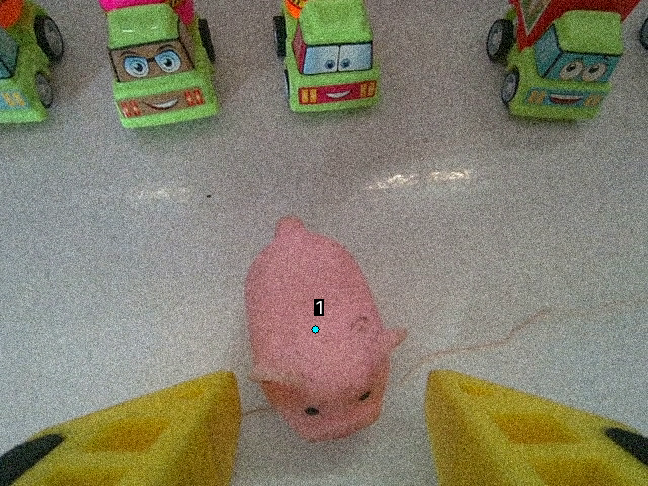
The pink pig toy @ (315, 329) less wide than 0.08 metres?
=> yes
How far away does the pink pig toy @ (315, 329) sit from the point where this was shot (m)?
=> roughly 0.082 metres
